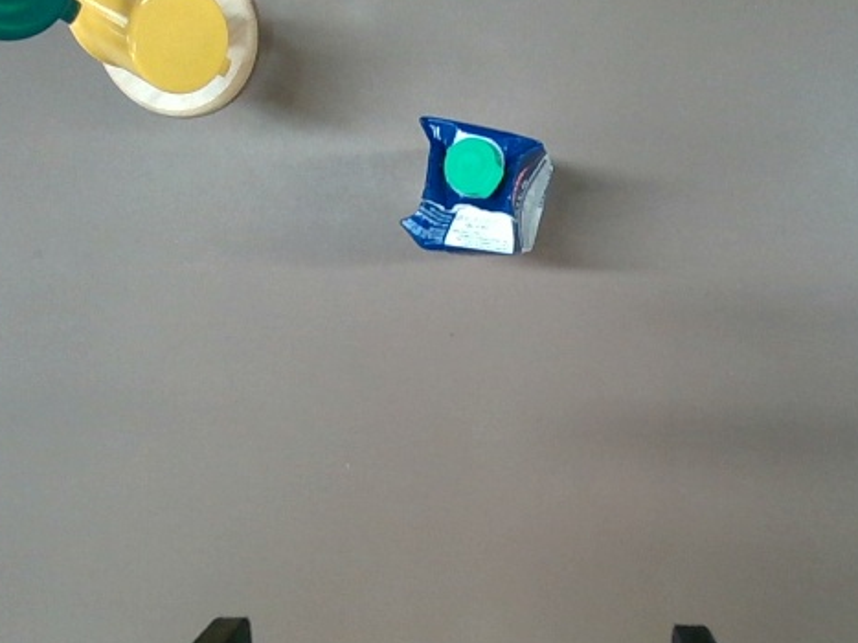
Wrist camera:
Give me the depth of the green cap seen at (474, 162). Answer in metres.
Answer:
~0.384 m
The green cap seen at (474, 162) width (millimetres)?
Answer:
~32 mm
